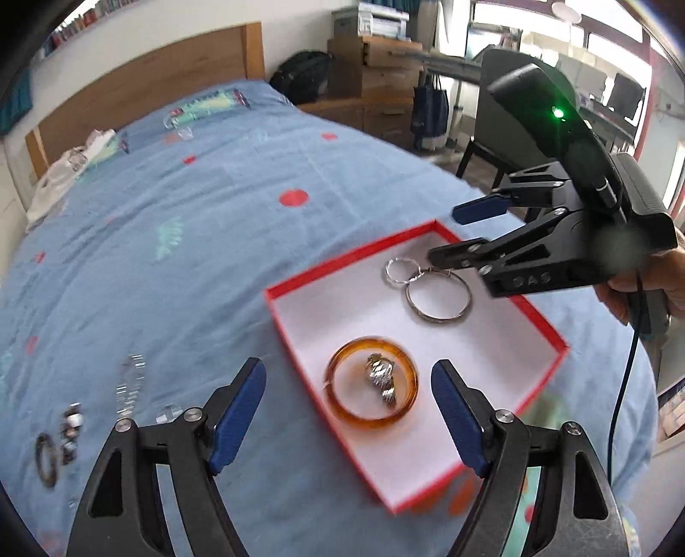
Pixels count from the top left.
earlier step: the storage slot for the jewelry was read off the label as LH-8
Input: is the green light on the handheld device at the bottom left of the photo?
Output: no, the device with the green light is at the upper right.
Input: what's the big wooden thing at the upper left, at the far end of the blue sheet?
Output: a headboard
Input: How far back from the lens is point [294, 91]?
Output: 1.087 m
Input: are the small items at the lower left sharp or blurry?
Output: a bit blurry
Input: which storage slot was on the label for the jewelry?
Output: the label gave slot LH-8.
